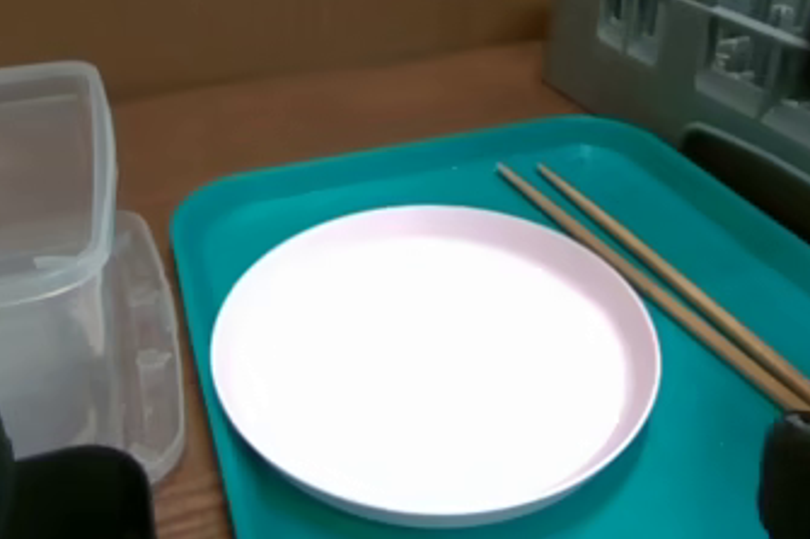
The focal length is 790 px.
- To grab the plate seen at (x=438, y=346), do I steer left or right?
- Right
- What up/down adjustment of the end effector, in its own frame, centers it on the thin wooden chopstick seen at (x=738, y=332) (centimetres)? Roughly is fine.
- 15 centimetres down
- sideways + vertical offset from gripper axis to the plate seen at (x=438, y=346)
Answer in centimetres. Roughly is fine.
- 2 centimetres right, then 15 centimetres down
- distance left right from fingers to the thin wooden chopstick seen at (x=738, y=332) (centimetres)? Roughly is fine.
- 16 centimetres right
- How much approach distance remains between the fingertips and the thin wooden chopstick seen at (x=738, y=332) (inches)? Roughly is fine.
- 8 inches
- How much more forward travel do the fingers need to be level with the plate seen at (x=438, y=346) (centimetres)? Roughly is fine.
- 21 centimetres
